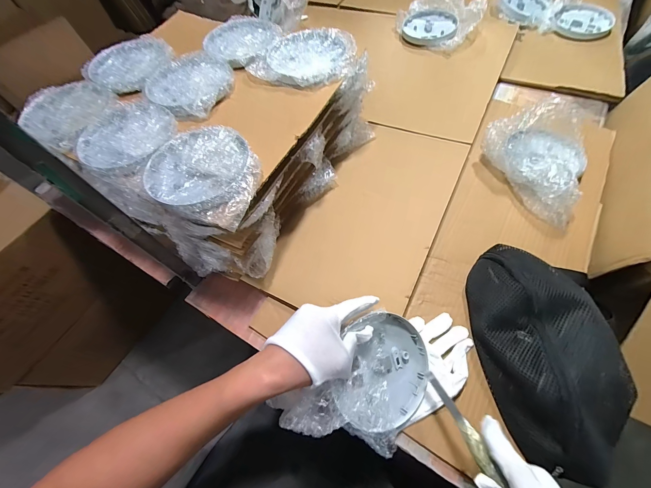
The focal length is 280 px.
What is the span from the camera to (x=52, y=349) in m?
0.753

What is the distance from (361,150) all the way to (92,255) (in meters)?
0.794

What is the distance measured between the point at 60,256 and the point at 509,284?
0.999m

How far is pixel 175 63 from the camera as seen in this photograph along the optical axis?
18.85 inches

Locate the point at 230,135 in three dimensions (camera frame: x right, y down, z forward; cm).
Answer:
(-12.8, -14.6, 37.4)

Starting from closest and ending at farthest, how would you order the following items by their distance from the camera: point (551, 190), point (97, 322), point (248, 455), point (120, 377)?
point (248, 455)
point (551, 190)
point (97, 322)
point (120, 377)

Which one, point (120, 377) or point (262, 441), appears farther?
point (120, 377)

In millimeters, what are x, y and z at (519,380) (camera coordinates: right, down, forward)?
(233, 163, 333)

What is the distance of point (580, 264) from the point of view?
1.423ft

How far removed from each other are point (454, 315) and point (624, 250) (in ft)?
0.866

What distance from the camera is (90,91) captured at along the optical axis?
44.2 cm

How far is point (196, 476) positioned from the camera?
372 mm

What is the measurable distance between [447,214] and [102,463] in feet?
1.806

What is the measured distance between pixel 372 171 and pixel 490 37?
48.1 cm

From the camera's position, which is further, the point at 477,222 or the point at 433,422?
the point at 477,222

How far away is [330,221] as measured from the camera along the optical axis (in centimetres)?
50.5

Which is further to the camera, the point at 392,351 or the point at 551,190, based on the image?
the point at 551,190

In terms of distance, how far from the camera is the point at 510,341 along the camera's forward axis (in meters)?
0.353

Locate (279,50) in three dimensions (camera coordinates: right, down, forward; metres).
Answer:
(-0.080, -0.336, 0.482)

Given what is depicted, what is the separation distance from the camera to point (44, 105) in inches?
16.47

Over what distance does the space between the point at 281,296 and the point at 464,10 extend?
0.812m

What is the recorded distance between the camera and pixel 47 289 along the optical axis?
724 mm

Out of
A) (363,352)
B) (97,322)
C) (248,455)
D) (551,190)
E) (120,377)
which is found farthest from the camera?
(120,377)
